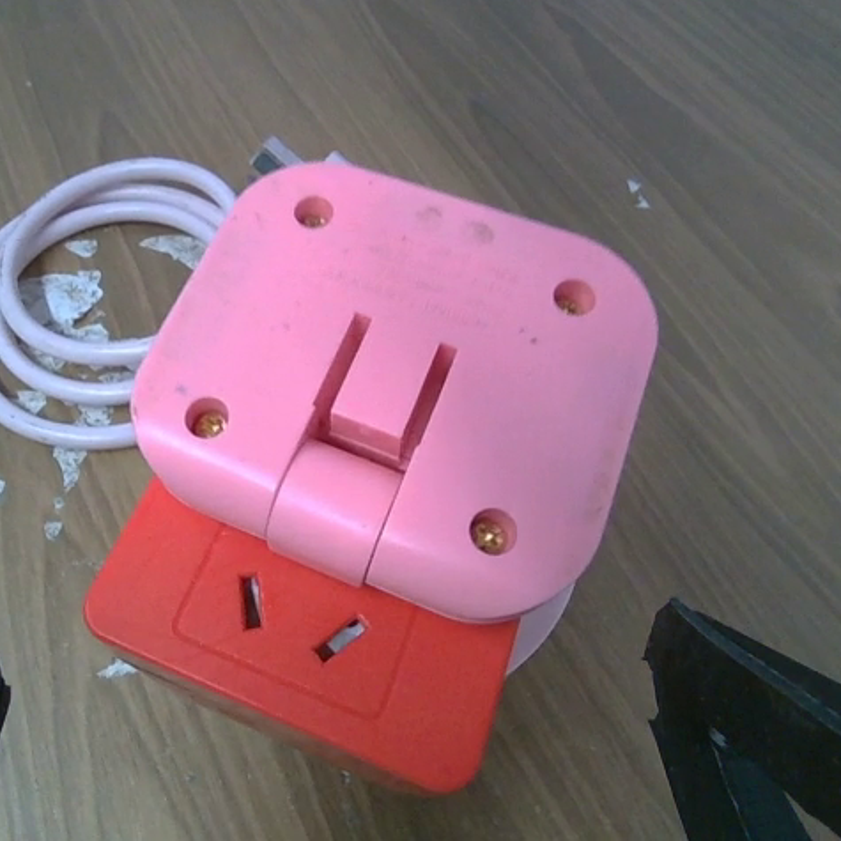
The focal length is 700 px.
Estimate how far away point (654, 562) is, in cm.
19.3
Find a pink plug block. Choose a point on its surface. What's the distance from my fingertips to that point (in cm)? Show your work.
Where the fingertips would meet: at (325, 657), depth ≈ 9.6 cm
Pink plug block: at (395, 372), depth ≈ 9.4 cm
Forward = object depth − fingertip depth = 9.4 − 9.6 = -0.2 cm
Right of the fingertips ≈ 1.0 cm
Down from the fingertips ≈ -3.9 cm
Distance = √(forward² + right² + down²) = √((-0.2)² + 1.0² + (-3.9)²) = 4.0 cm
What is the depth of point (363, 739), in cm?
8.9
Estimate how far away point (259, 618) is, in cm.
9.9
